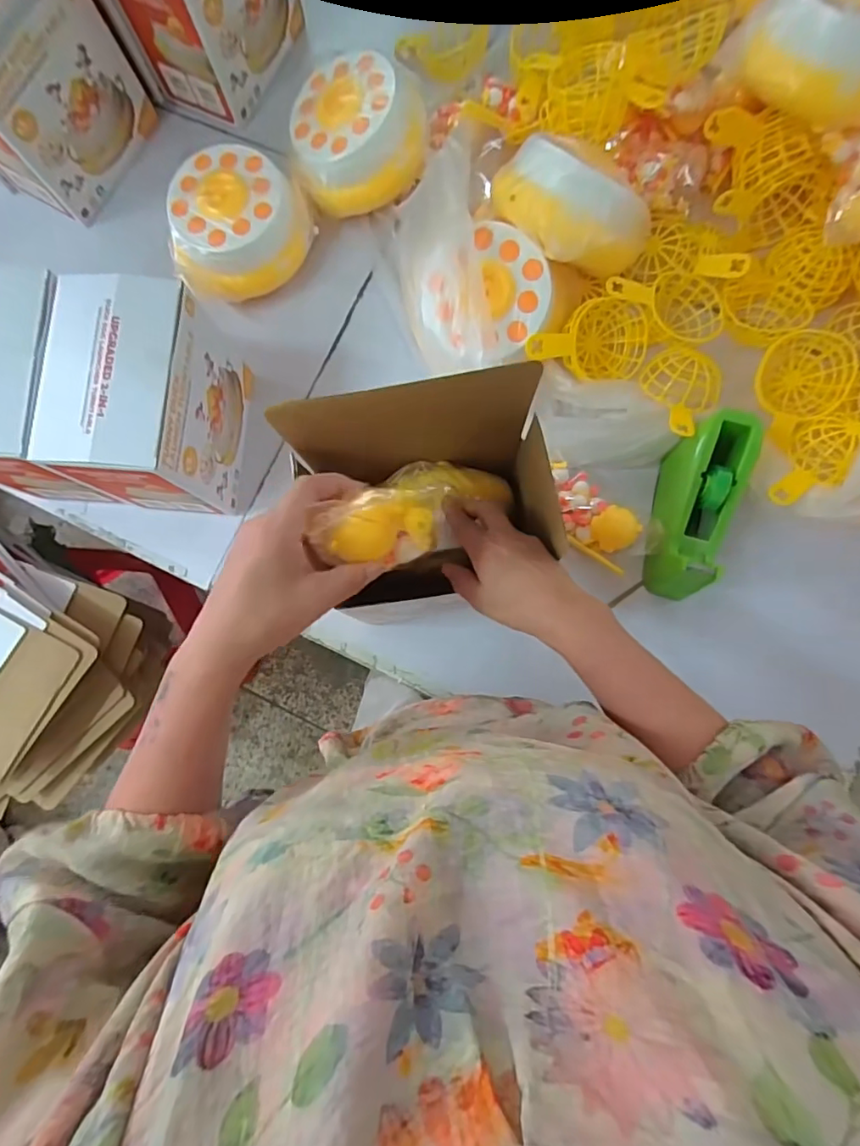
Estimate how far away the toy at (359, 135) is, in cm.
67.4
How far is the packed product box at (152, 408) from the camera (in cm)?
61.3
